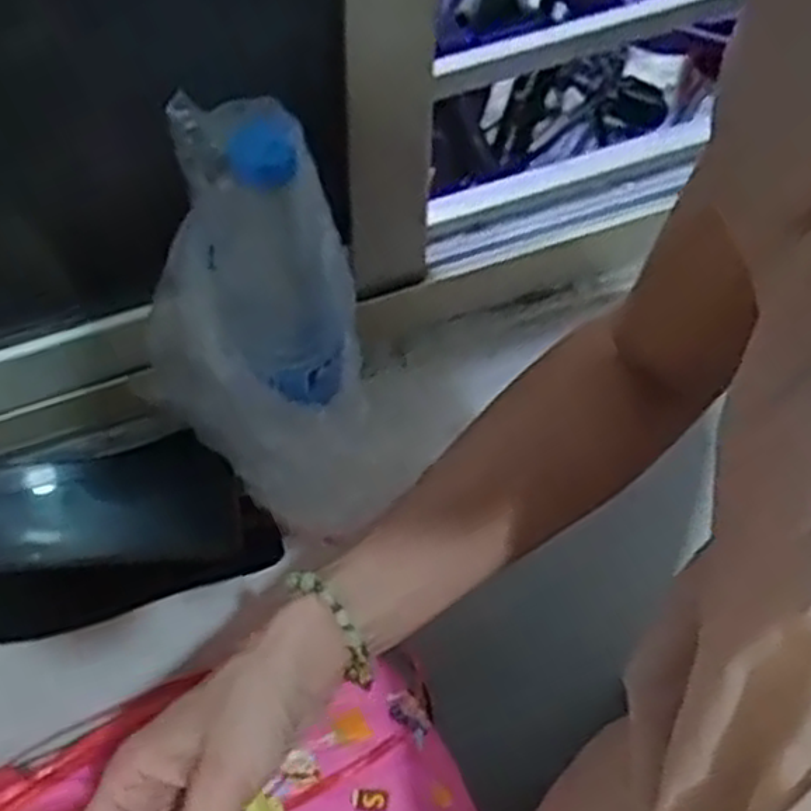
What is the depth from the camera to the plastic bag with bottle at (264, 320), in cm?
53.4
